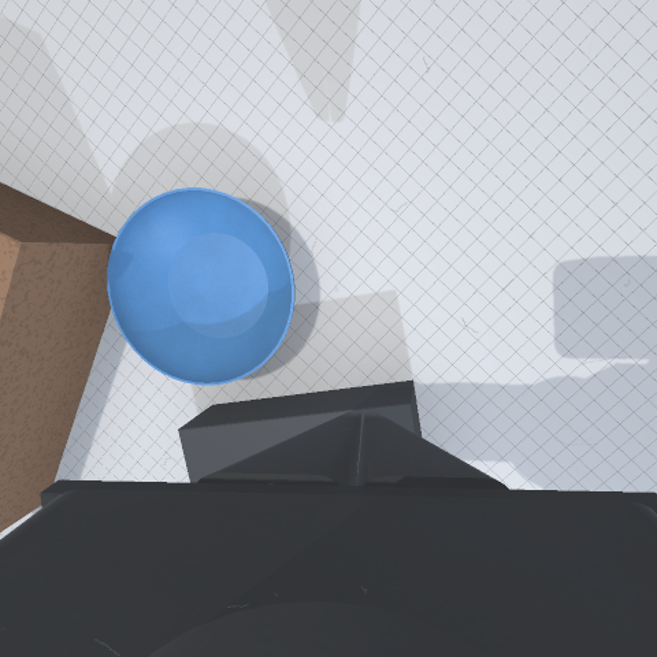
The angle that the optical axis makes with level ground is 75 deg.
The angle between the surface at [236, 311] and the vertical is 90 deg.
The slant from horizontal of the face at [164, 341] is 44 deg.
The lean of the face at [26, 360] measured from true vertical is 0 deg.
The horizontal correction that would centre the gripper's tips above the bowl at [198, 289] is 96 mm.
